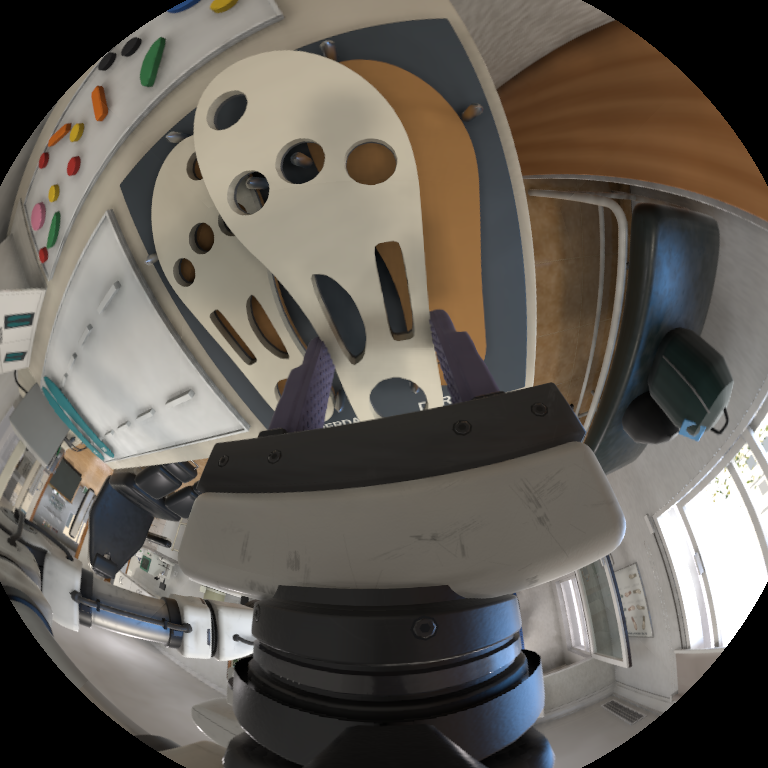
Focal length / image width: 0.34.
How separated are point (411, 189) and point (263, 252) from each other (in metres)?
0.077

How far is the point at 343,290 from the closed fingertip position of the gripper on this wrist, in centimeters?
5.3

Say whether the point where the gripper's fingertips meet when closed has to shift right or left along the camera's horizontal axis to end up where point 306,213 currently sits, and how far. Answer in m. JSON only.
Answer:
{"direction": "left", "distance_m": 0.033}

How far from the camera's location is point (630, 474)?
40.30 inches

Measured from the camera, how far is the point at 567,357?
1185 mm

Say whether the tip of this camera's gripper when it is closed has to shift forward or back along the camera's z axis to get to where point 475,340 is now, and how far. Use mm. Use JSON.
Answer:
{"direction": "forward", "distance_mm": 47}

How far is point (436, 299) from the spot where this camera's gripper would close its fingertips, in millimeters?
57

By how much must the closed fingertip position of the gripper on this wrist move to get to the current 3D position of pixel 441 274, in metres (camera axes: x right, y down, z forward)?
(0.042, -0.047, 0.013)

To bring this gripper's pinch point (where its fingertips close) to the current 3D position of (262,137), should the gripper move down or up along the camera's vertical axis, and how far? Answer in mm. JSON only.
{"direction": "up", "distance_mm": 84}

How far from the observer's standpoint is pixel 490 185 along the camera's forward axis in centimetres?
12.5

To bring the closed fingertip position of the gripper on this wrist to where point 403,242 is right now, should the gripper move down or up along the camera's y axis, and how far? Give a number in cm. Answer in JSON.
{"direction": "up", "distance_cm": 3.9}

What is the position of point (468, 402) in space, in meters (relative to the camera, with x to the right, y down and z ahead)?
(0.022, 0.005, 0.065)

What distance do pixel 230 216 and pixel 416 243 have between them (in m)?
0.093

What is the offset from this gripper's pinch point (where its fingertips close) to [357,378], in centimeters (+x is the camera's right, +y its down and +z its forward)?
(-1.4, 2.4, 1.0)

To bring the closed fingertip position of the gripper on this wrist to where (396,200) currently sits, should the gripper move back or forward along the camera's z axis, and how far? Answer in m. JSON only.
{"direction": "back", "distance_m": 0.054}

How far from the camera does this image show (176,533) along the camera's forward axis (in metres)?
2.255

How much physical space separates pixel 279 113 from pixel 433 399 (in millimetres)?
188

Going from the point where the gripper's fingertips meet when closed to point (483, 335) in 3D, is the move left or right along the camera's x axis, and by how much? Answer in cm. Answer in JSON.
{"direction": "right", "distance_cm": 8.2}

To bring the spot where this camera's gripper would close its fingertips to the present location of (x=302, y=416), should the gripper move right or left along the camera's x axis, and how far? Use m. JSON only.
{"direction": "left", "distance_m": 0.030}

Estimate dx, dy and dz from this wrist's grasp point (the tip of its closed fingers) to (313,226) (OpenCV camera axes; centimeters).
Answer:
(-3.0, -4.6, -4.8)
